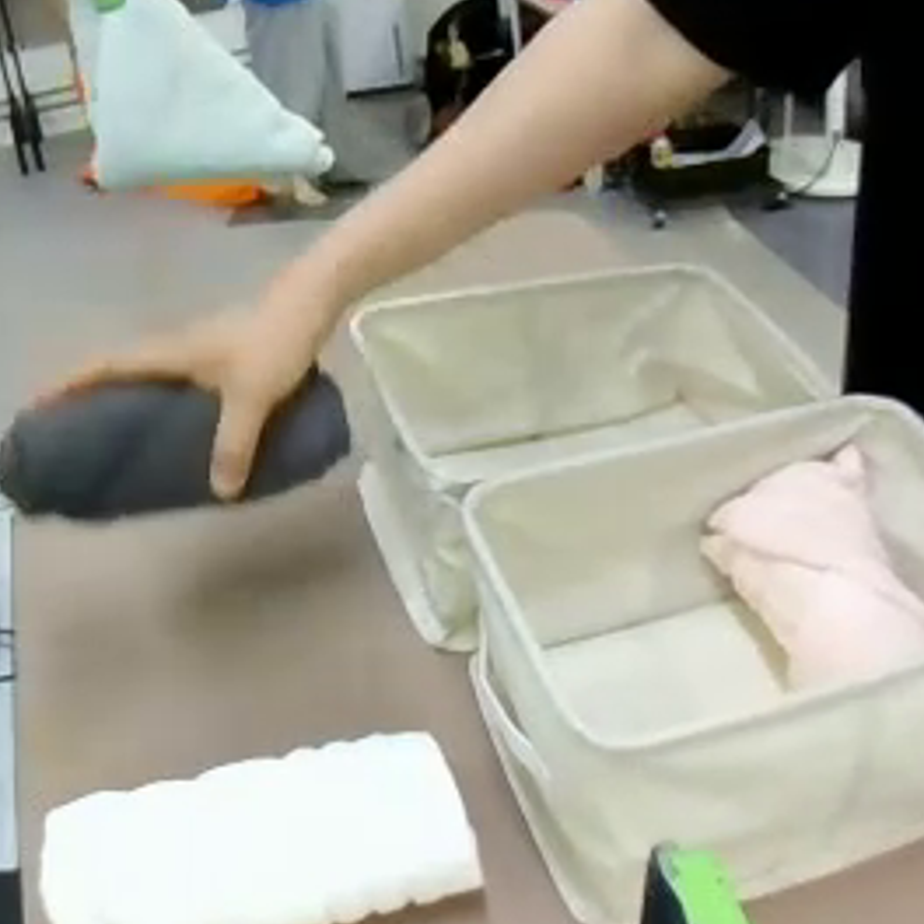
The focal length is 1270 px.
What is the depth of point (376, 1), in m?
4.242
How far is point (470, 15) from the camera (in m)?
3.832
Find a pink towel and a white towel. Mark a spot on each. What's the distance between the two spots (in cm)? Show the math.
Pink towel: at (803, 551), depth ≈ 69.2 cm
White towel: at (257, 855), depth ≈ 60.4 cm
Difference across the image ≈ 34.1 cm
Depth difference = 69.2 − 60.4 = 8.8 cm
Straight-line distance = √(difference across the image² + depth difference²) = √(34.1² + 8.8²) = 35.2 cm
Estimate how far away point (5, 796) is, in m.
0.935
